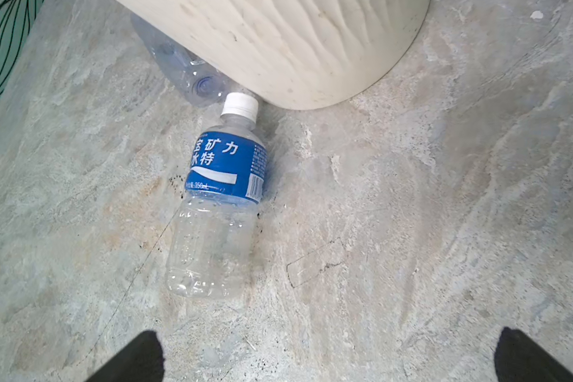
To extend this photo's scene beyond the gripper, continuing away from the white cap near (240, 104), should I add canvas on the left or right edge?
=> right
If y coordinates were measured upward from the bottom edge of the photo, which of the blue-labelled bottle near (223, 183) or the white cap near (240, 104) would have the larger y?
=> the white cap
